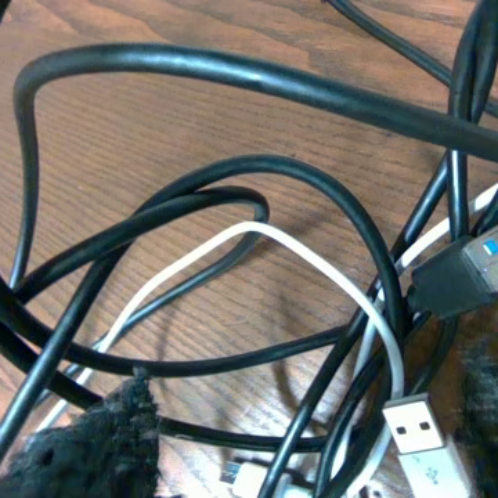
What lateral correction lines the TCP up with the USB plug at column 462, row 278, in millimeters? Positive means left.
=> -36
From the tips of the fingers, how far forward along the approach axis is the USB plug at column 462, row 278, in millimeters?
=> 13
